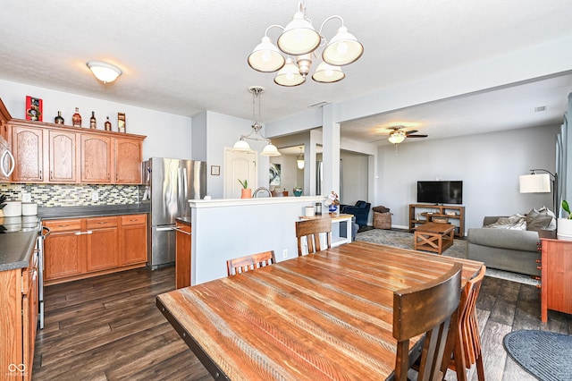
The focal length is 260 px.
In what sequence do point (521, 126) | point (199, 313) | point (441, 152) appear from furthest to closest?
point (441, 152) > point (521, 126) > point (199, 313)

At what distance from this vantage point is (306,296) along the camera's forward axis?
1.29 meters

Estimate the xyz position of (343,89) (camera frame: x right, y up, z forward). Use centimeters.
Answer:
(81, 141, 369)

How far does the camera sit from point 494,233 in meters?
3.96

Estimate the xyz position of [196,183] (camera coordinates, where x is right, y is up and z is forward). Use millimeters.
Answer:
(-1564, 117, 4566)

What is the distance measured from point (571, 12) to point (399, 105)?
166cm

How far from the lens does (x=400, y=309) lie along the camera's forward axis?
64cm

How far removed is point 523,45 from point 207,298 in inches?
138

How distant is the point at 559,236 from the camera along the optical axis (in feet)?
8.38

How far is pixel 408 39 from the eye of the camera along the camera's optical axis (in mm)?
2457

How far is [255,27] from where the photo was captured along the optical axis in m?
2.27

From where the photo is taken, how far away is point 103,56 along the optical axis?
9.14ft

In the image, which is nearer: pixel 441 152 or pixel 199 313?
pixel 199 313

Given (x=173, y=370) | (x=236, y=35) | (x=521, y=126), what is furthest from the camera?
(x=521, y=126)

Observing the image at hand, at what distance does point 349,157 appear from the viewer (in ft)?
31.0

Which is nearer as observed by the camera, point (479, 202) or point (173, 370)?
point (173, 370)

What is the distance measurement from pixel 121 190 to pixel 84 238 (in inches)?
42.2

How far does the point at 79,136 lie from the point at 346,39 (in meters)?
4.06

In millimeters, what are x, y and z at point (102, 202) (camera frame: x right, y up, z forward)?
(-2995, -197, 4277)

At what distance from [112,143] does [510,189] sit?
8424mm

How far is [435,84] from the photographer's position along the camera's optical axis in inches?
127

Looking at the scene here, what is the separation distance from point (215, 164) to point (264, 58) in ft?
11.4

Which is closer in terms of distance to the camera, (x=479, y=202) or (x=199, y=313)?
(x=199, y=313)
